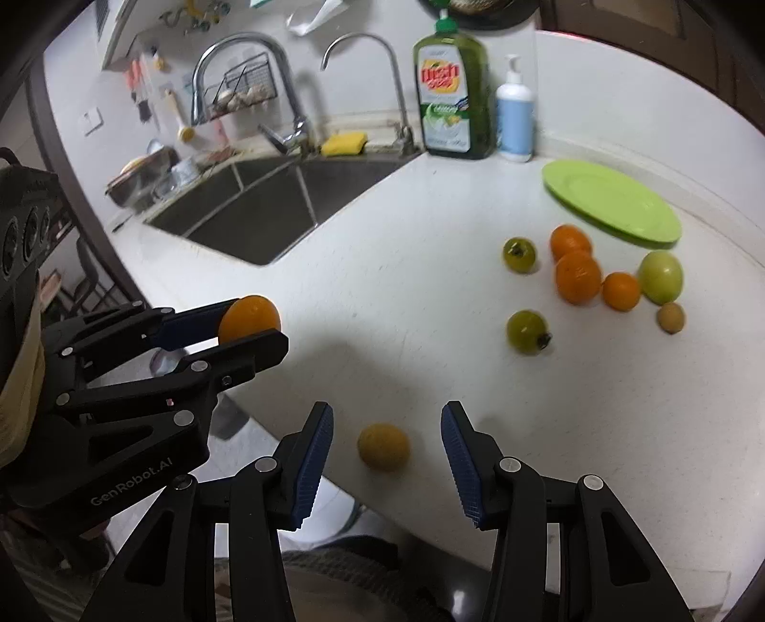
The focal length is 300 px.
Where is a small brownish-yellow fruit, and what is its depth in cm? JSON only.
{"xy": [383, 446], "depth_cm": 14.5}
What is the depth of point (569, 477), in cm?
12.9
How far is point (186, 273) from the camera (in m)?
0.334
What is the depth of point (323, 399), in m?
0.188
